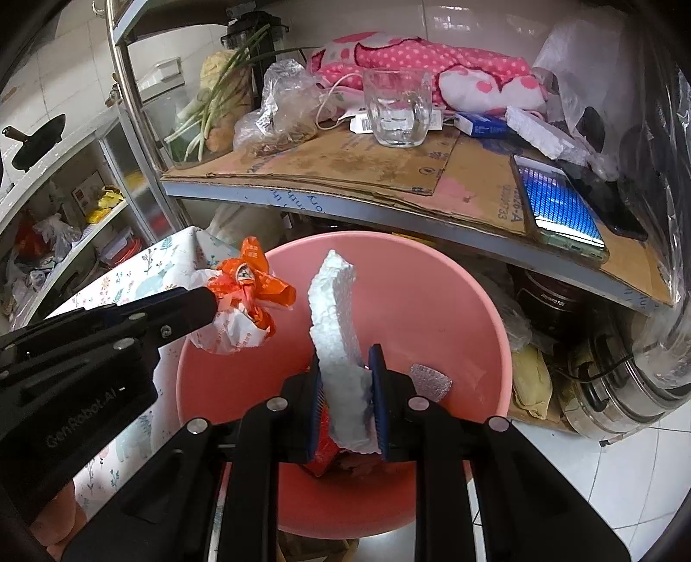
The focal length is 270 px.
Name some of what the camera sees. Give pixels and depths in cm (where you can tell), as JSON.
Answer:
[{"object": "steel cooker", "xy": [613, 389]}, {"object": "cardboard-covered shelf", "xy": [346, 173], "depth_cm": 24.7}, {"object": "crumpled orange-and-white wrapper", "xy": [246, 311], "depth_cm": 12.7}, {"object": "lit phone", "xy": [562, 203], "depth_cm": 16.6}, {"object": "pink basin", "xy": [435, 260], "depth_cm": 19.3}, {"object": "glass mug", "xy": [397, 108]}]

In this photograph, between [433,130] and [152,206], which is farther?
[152,206]

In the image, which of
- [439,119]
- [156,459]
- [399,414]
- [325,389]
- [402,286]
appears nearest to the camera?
[156,459]

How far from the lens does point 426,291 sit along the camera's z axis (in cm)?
21.1

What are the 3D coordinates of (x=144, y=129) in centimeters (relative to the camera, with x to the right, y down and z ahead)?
(-40.8, -31.4, 34.7)

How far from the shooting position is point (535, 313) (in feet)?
1.396

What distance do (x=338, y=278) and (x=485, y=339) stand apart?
10.7 cm

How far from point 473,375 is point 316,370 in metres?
0.130

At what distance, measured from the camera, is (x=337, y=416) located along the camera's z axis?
0.093 metres

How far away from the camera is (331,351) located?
0.104 metres

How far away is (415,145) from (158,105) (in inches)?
18.01

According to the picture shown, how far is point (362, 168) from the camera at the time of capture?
249 millimetres

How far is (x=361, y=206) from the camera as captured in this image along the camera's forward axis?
25.1cm

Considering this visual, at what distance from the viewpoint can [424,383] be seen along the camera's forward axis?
0.823 feet

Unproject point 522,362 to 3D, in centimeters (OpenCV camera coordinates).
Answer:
(32.7, 14.5, 40.0)

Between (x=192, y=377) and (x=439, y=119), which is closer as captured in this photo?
(x=192, y=377)

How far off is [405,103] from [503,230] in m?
0.166

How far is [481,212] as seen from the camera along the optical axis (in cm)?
19.1
